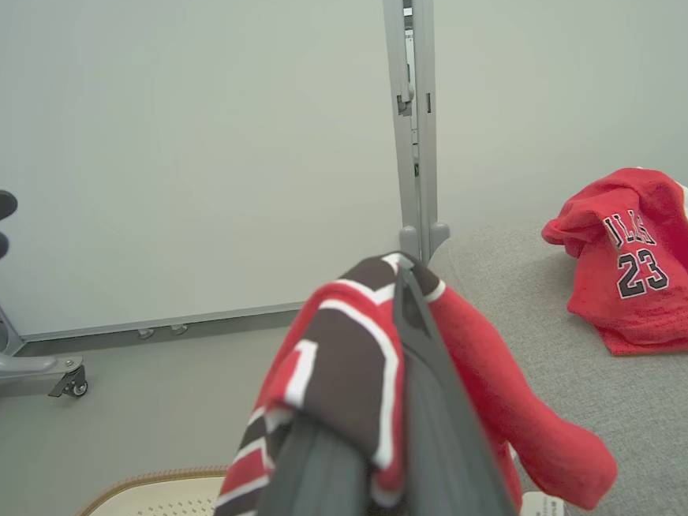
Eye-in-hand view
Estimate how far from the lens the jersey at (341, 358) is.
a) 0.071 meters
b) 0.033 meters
a)
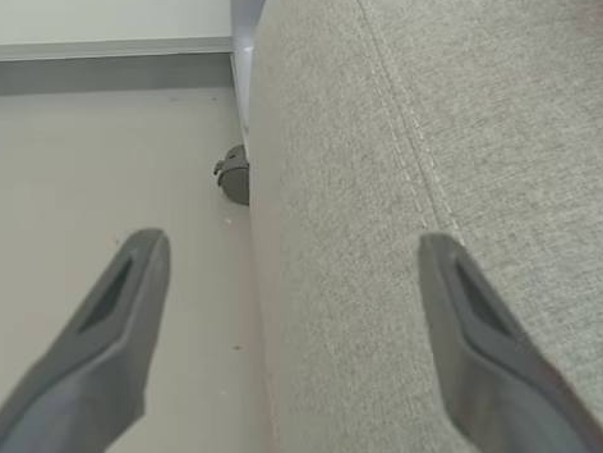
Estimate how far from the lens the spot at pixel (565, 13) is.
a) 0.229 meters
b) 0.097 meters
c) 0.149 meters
a)
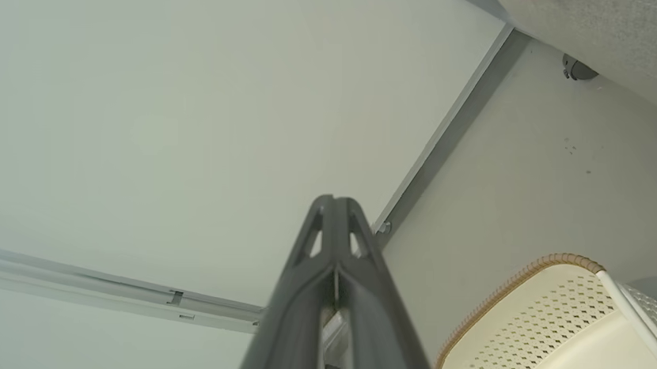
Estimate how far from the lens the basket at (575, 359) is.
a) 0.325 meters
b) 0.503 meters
b)
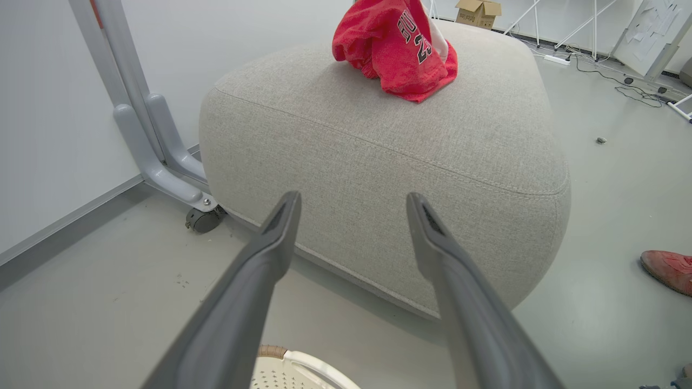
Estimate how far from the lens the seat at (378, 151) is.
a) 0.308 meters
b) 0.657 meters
a)
